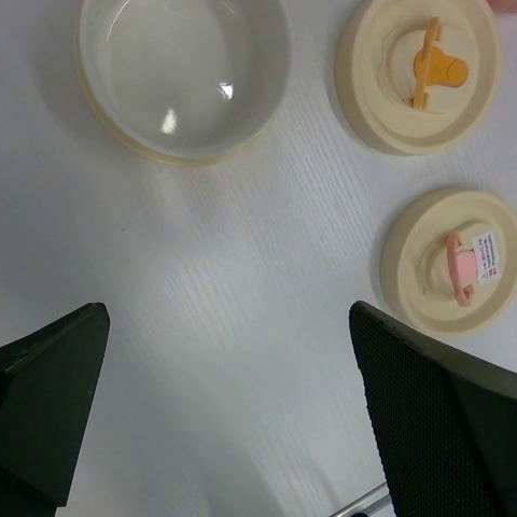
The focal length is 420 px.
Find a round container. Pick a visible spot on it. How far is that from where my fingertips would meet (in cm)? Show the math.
Where the fingertips would meet: pixel (224, 313), depth ≈ 14.9 cm
Round container: pixel (184, 78), depth ≈ 25.5 cm
Ahead = object depth − fingertip depth = 25.5 − 14.9 = 10.6 cm
Right of the fingertips ≈ -2.4 cm
Down from the fingertips ≈ -12.9 cm
Straight-line distance = √(ahead² + right² + down²) = √(10.6² + (-2.4)² + (-12.9)²) = 16.9 cm
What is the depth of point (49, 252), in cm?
26.4
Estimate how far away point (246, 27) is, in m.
0.246
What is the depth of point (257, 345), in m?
0.310
